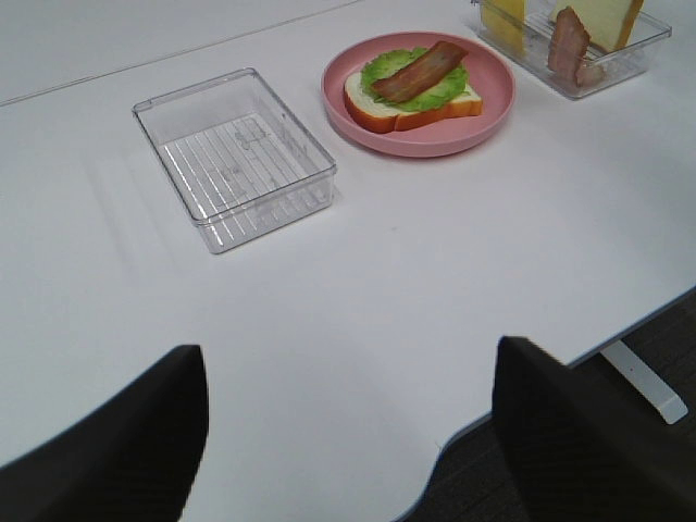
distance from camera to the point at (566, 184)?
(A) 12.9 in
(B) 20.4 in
(B) 20.4 in
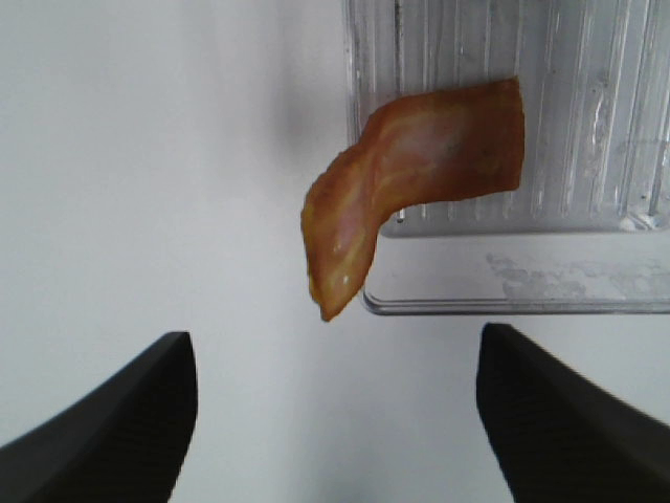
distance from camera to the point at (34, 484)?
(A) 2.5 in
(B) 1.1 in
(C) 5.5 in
(A) 2.5 in
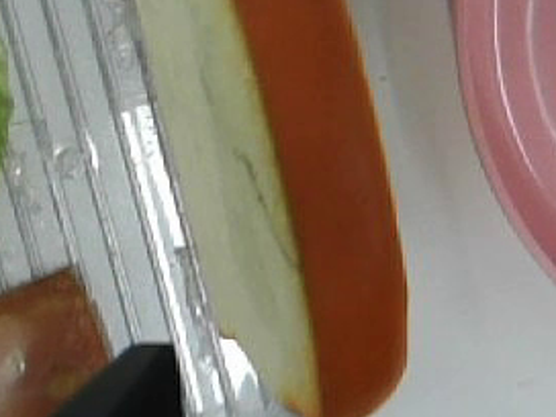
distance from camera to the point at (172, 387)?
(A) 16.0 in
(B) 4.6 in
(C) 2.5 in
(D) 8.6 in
(B) 4.6 in
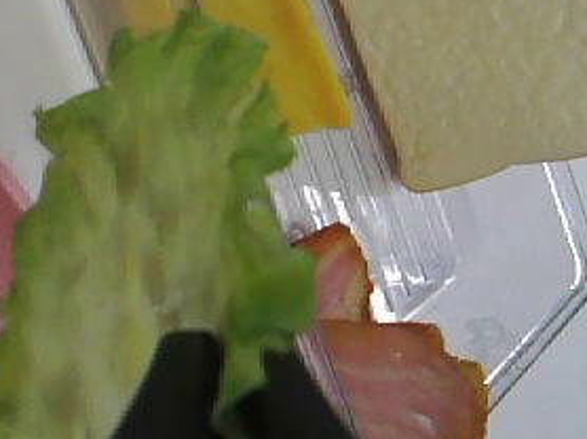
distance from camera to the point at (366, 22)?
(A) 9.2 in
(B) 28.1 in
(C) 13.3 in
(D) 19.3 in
(C) 13.3 in
